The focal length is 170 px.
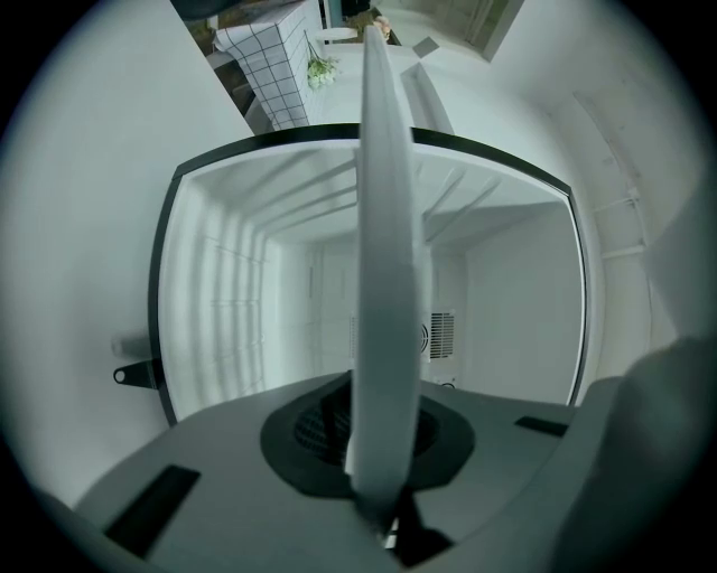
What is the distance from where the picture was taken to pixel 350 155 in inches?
4.32

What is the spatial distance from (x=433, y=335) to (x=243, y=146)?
0.380 meters

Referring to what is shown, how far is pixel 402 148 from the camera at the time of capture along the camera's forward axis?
77 millimetres

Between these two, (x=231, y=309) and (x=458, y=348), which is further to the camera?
(x=458, y=348)

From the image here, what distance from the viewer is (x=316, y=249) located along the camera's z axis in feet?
1.017

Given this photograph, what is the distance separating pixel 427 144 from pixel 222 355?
0.984 ft

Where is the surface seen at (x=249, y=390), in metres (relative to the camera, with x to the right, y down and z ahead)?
(-0.169, 0.157, 0.208)

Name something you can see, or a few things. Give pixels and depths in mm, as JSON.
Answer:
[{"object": "shelf", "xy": [385, 223], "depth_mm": 74}]

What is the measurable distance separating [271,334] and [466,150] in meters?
0.369

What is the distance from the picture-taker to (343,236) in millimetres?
274

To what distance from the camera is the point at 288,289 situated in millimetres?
308

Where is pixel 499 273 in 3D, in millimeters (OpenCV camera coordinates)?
(225, -22, 229)

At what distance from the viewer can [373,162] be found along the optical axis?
77 millimetres

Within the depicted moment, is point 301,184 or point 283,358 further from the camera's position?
point 283,358

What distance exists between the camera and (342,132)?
0.103 m

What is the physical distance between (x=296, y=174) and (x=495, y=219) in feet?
0.805

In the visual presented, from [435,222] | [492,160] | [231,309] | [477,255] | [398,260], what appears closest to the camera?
[398,260]

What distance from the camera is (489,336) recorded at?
0.813ft
